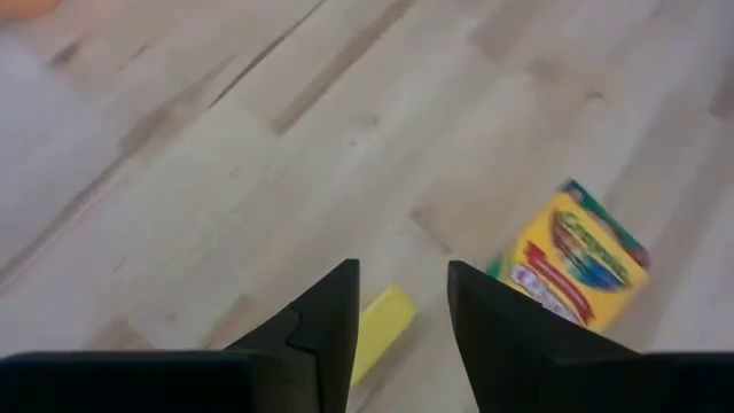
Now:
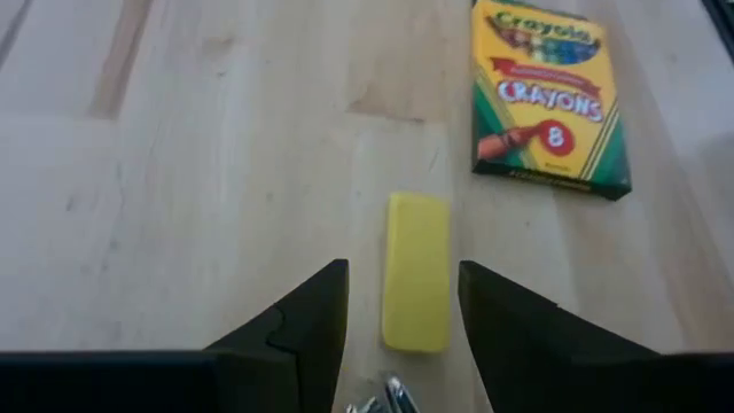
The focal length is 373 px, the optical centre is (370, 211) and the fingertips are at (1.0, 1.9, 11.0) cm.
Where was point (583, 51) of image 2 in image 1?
[608, 282]
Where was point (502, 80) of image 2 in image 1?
[523, 264]
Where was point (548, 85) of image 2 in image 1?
[554, 289]
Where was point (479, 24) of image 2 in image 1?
[544, 213]
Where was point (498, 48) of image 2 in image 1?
[541, 239]
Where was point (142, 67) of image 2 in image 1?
[314, 111]
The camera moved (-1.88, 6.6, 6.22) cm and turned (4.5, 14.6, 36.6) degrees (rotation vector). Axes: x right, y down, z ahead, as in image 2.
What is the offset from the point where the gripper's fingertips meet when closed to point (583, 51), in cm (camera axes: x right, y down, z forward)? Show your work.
In image 1: (608, 282)
Lens distortion: small
Without the rotation = (608, 282) rotated by (-4.5, -14.6, -36.6) degrees = (501, 189)
Parallax in y = 189 - 51 = 138 px
Pixels from centre = 189 - 211 = -22 px
Depth = (focal length × move down - pixels from centre × move ahead) / parallax = (373 × 6.6 - (-22) × 6.22) / 138 = (2461.8 - (-136.84)) / 138 = 2598.64 / 138 = 18.8 cm
Right of the camera ≈ 10.9 cm
Down from the camera ≈ -8.2 cm
From the fingertips = (right, down, depth) - fingertips = (10.9, -8.2, 18.8) - (1.0, 1.9, 11.0) = (9.9, -10.1, 7.8) cm
Would closing now pinch that exact spot? no
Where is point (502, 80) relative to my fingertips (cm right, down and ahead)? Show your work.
In image 1: (523, 264)
Lens distortion: small
Without the rotation = (523, 264) rotated by (-4.5, -14.6, -36.6) degrees = (436, 220)
Parallax in y = 220 - 80 = 140 px
Pixels from centre = 220 - 211 = 9 px
Depth = (focal length × move down - pixels from centre × move ahead) / parallax = (373 × 6.6 - 9 × 6.22) / 140 = (2461.8 - 55.98) / 140 = 2405.82 / 140 = 17.2 cm
Right of the camera = (x - centre x) × depth / focal length = (502 - 370) × 17.2 / 373 = 6.1 cm
Down from the camera = (y - centre y) × depth / focal length = (80 - 211) × 17.2 / 373 = -6.0 cm
From the fingertips = (right, down, depth) - fingertips = (6.1, -6.0, 17.2) - (1.0, 1.9, 11.0) = (5.1, -7.9, 6.2) cm
Would closing now pinch that exact spot? no
